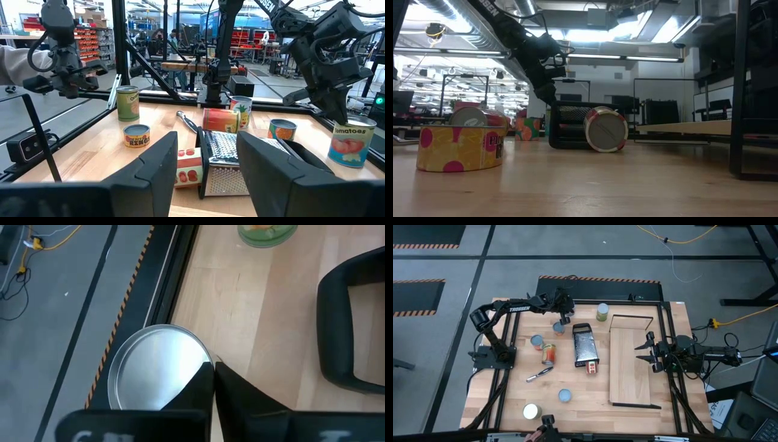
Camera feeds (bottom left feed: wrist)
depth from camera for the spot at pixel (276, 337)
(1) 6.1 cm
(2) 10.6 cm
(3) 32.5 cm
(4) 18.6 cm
4
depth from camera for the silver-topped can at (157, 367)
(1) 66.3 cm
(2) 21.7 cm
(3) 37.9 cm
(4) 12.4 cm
4
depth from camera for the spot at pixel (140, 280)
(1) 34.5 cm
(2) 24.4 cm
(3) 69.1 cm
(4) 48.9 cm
2
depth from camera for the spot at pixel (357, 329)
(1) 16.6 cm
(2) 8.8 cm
1
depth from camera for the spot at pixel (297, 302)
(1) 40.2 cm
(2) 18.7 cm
2
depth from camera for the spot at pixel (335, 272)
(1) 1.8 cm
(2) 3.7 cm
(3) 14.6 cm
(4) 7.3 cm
3
